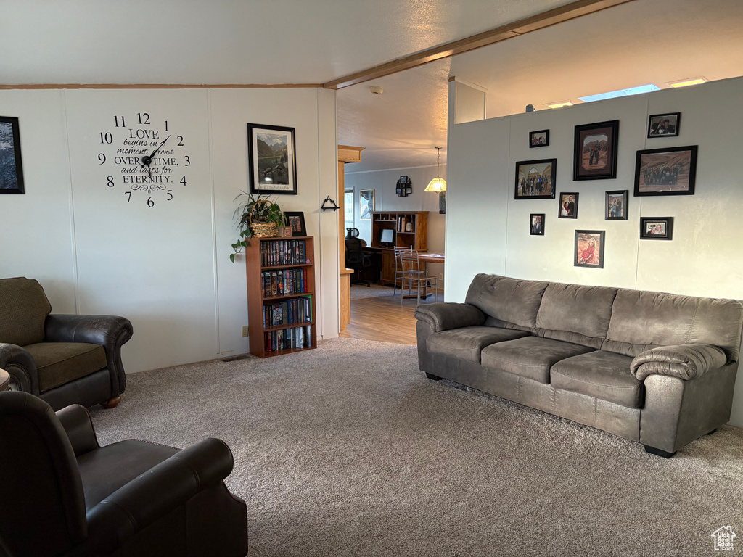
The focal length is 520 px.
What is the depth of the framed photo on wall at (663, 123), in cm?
361.5
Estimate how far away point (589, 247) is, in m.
4.121
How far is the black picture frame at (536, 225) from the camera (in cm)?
448.0
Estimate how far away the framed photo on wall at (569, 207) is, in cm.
425.0
